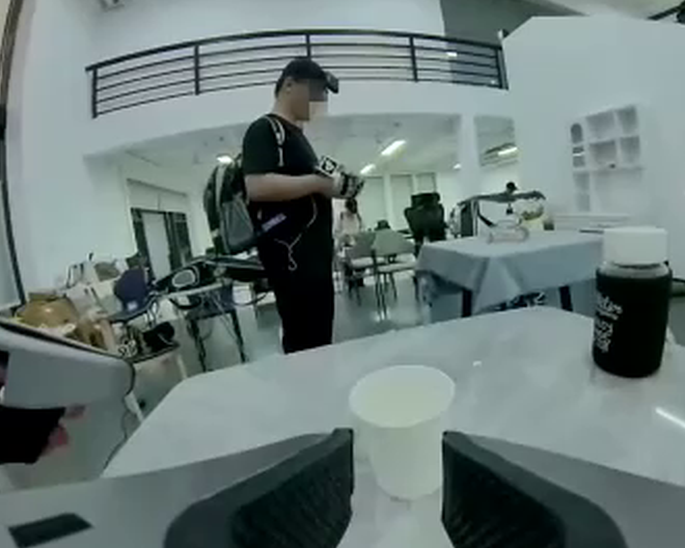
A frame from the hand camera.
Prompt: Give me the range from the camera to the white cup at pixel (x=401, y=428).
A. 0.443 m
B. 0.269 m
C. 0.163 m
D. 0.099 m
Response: C

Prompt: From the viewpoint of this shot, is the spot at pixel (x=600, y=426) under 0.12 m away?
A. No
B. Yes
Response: A

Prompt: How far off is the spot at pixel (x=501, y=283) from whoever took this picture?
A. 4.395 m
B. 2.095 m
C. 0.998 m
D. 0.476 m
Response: C

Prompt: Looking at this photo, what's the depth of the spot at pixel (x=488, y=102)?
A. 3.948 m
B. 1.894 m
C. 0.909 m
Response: A

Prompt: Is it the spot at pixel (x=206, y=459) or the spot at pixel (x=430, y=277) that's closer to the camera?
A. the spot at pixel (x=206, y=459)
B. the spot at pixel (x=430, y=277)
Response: A

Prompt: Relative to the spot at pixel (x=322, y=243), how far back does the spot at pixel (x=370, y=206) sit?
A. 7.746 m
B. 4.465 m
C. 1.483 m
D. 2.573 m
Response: B

